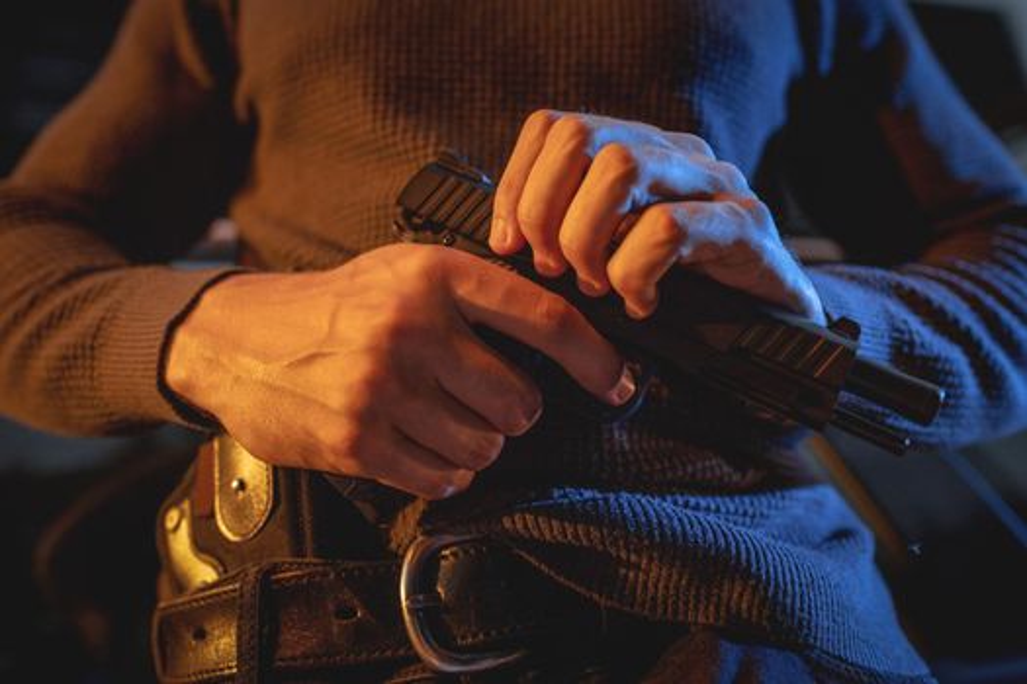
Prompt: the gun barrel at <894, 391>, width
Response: 1.3cm

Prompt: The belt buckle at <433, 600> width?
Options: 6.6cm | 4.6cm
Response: 4.6cm

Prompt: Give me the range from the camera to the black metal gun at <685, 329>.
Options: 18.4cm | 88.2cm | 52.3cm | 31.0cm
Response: 31.0cm

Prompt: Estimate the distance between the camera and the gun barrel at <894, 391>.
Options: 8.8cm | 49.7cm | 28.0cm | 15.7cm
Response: 28.0cm

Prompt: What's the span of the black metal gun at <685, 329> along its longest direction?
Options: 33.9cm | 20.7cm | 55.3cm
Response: 20.7cm

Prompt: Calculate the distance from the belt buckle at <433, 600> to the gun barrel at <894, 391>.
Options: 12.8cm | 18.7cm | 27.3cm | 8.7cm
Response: 18.7cm

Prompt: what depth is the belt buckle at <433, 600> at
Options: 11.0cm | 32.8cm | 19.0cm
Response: 32.8cm

